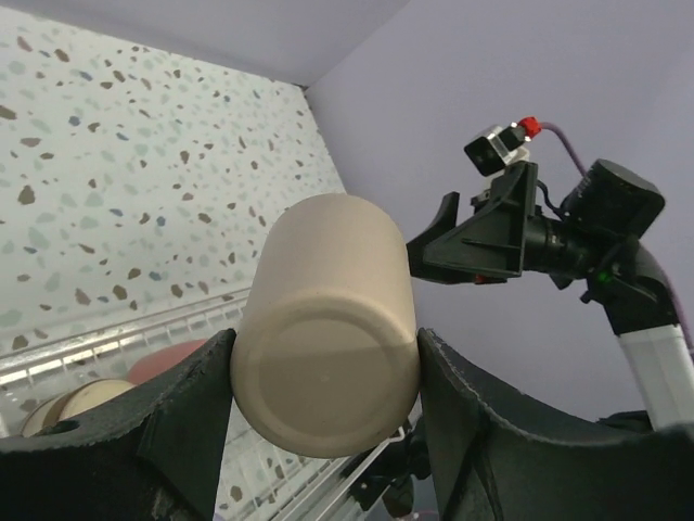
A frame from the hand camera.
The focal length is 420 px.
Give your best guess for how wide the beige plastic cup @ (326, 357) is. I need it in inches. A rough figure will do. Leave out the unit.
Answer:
2
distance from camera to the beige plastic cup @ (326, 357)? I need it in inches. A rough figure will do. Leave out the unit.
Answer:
5
